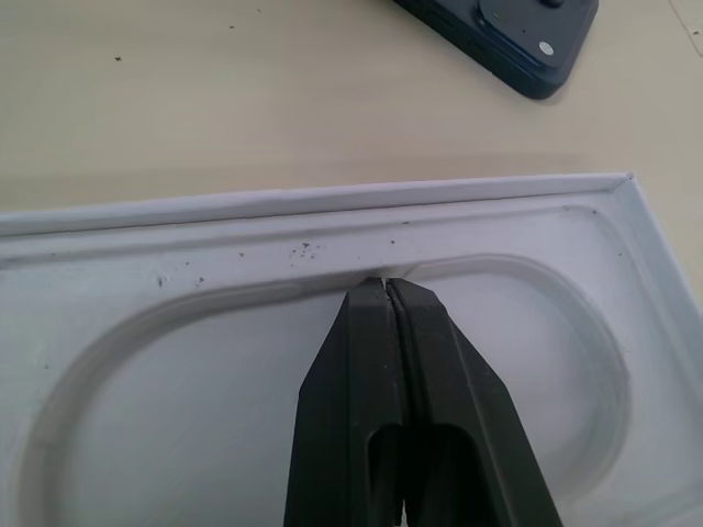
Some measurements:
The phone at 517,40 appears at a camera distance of 6.1 inches.
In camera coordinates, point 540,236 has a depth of 4.7 inches.
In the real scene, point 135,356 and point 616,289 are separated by 4.9 inches, point to point.
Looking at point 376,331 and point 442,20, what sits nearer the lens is point 376,331.
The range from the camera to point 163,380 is 3.4 inches.
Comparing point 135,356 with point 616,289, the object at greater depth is point 616,289.
